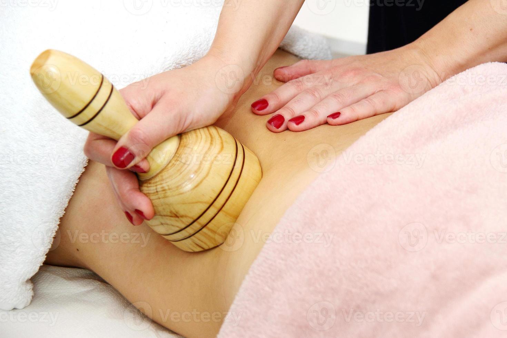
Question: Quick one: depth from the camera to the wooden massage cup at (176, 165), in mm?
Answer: 481 mm.

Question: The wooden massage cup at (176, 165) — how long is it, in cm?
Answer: 20 cm.

